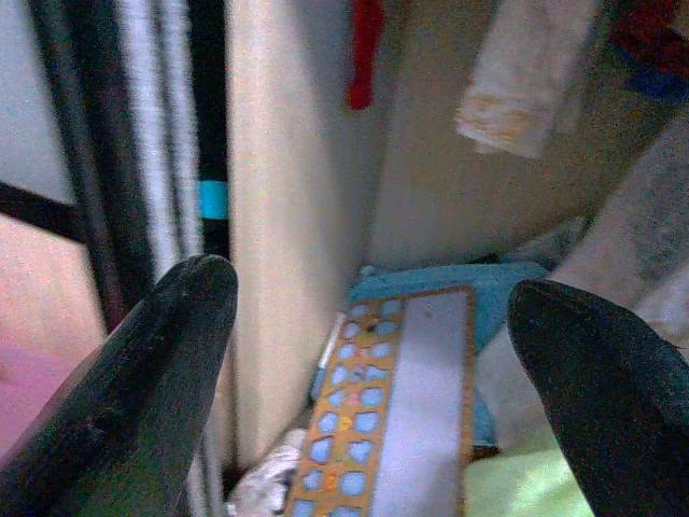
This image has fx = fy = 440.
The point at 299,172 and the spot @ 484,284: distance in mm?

334 mm

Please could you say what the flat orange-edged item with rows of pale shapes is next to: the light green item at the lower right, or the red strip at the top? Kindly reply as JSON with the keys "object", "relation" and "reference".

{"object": "flat orange-edged item", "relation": "next to", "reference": "light green item"}

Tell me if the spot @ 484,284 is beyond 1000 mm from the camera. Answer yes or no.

no

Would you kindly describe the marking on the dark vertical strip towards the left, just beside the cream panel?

A bright turquoise band

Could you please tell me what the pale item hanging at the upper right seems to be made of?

It seems to be made of fabric.

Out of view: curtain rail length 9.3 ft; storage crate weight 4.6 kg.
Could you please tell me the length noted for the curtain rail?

The curtain rail's length is noted as 9.3 ft.

